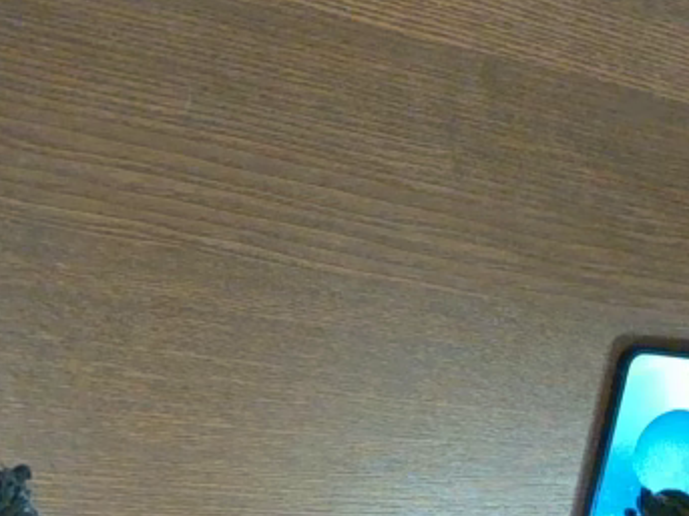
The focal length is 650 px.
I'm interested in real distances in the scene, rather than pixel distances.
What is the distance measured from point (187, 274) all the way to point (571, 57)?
192mm

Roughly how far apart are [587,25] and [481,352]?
0.154m

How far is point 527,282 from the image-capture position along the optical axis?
30.2cm

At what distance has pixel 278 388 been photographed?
0.284m

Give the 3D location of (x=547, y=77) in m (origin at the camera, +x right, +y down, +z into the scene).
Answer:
(0.090, -0.080, 0.291)

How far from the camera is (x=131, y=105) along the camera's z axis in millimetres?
257

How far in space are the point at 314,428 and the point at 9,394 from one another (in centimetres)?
12.8

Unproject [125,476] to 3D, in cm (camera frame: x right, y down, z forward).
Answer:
(-9.4, 9.4, 27.5)

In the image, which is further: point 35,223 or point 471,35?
point 471,35

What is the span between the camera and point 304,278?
280 millimetres

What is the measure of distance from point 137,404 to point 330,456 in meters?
0.088

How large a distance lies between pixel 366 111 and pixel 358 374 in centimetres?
11.4

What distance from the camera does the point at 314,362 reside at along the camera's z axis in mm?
286

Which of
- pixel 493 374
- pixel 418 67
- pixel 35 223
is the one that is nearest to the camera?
pixel 35 223

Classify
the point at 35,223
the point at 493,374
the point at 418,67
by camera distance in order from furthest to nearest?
the point at 493,374 > the point at 418,67 > the point at 35,223

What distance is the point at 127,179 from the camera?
0.854 feet

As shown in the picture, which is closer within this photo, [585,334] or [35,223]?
[35,223]

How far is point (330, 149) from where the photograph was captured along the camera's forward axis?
0.905 feet

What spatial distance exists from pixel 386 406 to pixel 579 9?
196 millimetres

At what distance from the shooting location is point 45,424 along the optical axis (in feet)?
0.870

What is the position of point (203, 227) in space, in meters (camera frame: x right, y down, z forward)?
(-0.058, -0.012, 0.269)

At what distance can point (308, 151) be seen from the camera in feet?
0.898

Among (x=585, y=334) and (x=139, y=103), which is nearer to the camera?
(x=139, y=103)
